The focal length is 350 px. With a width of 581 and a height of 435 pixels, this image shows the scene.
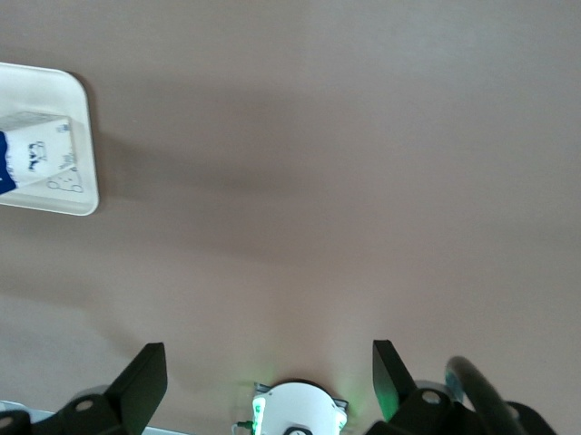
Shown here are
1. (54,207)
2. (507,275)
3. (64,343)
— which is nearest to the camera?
(507,275)

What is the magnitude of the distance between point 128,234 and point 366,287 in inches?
15.81

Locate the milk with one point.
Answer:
(32, 149)

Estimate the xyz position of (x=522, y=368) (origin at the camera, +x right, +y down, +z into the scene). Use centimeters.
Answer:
(39.7, 25.9, 60.2)

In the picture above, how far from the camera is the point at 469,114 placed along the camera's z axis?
449mm

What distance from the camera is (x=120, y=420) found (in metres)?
0.11

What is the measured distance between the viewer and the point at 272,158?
1.644 ft

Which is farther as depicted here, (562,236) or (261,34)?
(562,236)

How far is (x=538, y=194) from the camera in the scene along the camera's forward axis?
47.9 centimetres

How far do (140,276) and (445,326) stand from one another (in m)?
0.53

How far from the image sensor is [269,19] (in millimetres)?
431

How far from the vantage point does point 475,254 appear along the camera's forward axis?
0.53 metres

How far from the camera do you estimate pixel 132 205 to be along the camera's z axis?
557 mm

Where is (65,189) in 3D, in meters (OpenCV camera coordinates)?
(-0.362, -0.047, 0.556)

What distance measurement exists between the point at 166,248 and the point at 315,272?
9.83 inches

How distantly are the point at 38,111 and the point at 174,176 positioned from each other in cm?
21.5

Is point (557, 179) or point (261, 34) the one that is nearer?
point (261, 34)

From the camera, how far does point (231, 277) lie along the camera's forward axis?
59.2 centimetres
